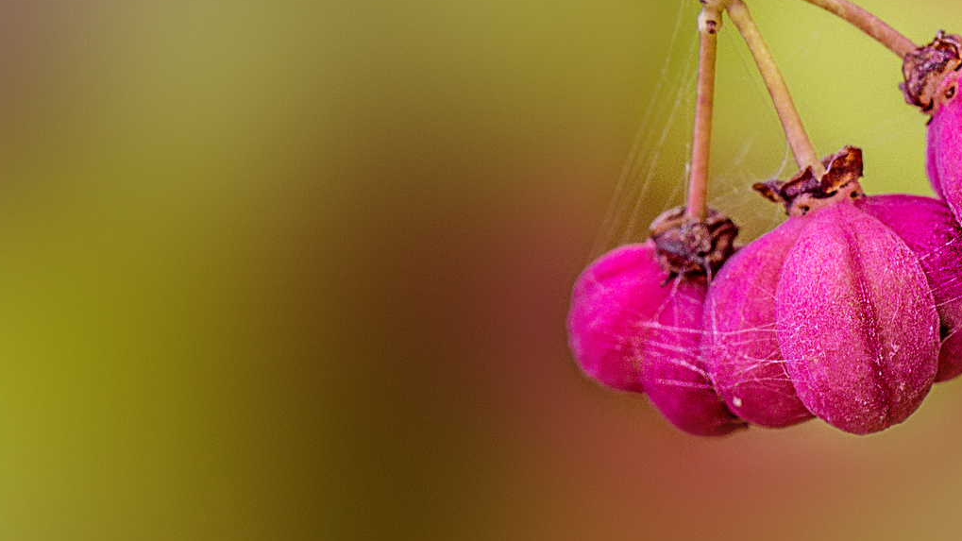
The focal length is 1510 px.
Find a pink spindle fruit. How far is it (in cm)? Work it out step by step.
Location: (825, 313)
Endpoints: (822, 417), (828, 158)
Span in the image = √((828 - 822)² + (417 - 158)²) = 259 px
True span ≈ 1.3 cm
Depth = focal length · true span / span in the image = 1510 · 1.3 / 259 = 7.6 cm
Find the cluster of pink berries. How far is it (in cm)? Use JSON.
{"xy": [880, 252], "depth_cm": 7.5}
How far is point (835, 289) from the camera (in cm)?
7.3
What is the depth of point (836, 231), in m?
0.076
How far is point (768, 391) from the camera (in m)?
0.076
